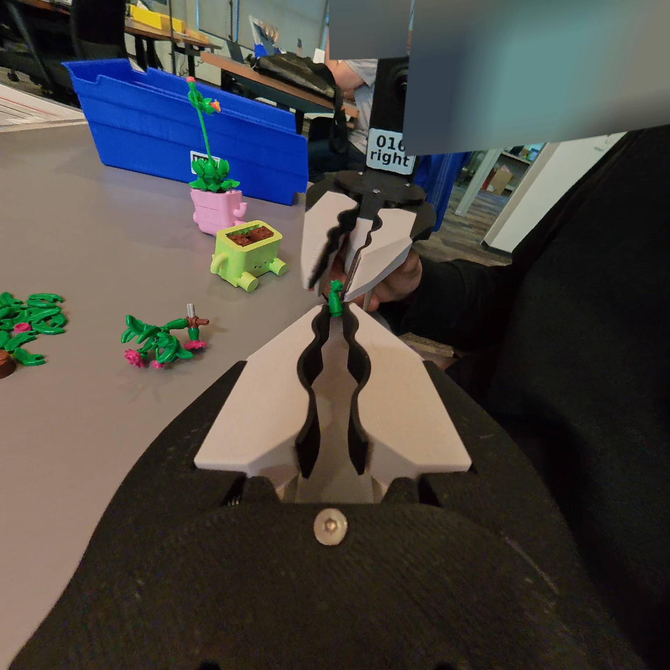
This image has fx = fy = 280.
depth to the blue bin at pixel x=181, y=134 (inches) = 14.8
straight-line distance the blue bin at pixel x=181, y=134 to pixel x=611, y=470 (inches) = 21.4
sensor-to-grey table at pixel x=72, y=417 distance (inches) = 6.2
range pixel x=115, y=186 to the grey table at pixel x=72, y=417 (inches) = 13.3
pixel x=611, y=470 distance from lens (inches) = 6.1
